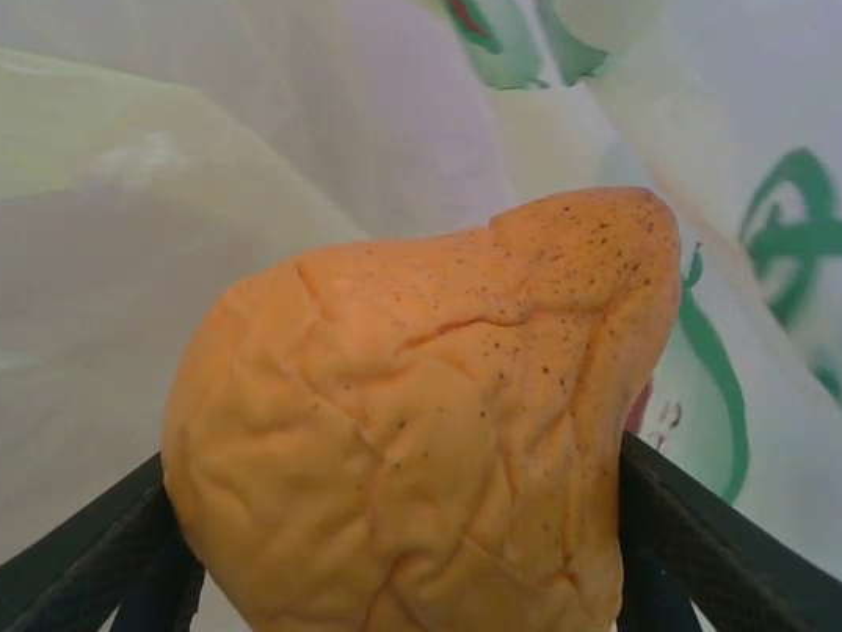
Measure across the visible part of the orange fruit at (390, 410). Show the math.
Physical size: about 6.1 cm
Endpoints: (166, 410), (629, 410)
Size in the image = 629 - 166 = 463 px
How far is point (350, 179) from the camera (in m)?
0.215
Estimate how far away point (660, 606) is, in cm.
7.8
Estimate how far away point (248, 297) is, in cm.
8.0
